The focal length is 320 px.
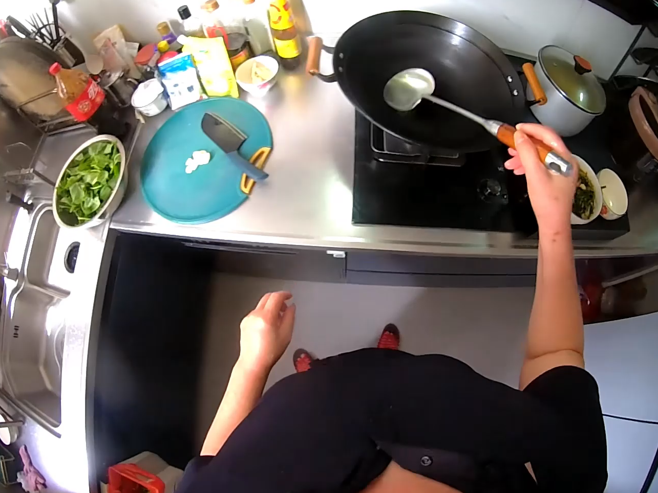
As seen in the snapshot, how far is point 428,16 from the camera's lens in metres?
0.528

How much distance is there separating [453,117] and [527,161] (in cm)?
39.8

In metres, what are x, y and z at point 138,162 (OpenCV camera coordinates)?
(-0.507, -0.216, 0.706)

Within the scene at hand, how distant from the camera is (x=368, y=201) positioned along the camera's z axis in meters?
0.682

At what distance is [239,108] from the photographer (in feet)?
2.386

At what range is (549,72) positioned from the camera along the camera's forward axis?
0.492 metres

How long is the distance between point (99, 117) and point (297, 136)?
22.52 inches

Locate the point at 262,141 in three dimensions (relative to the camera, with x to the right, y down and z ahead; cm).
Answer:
(-15.4, -24.5, 69.6)

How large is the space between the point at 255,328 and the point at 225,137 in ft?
1.562

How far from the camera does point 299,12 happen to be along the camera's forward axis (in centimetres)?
63.9

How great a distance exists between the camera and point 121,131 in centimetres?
72.2

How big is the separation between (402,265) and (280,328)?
2.156ft

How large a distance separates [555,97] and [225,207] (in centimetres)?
79.9

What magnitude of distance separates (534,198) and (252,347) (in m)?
0.418

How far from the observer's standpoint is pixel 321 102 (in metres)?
0.781

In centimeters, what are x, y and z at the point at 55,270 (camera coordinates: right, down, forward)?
(-93.7, 11.6, 78.3)

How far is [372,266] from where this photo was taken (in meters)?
1.107

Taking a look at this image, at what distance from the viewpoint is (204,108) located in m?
0.740
